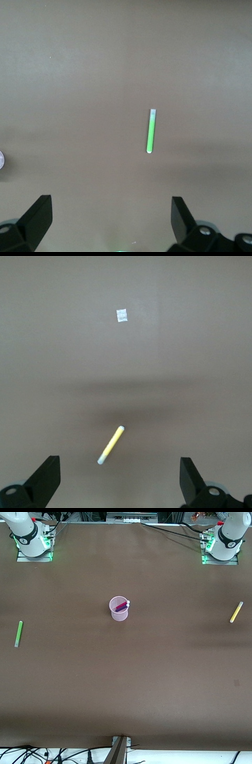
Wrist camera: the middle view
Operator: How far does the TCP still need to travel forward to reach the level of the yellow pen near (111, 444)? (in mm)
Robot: That'd be 398 millimeters.
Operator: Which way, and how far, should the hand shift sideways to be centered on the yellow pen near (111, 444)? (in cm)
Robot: Just about 5.3 centimeters left.
